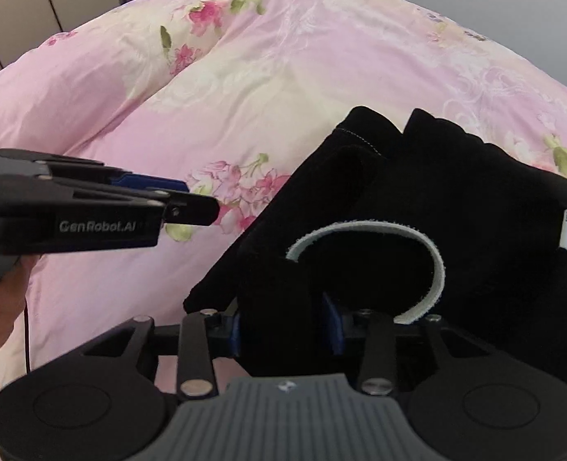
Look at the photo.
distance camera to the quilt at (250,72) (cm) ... 37
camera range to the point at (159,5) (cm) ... 42
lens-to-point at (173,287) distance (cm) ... 23
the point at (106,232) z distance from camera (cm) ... 11
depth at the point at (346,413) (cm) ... 5
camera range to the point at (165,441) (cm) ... 4
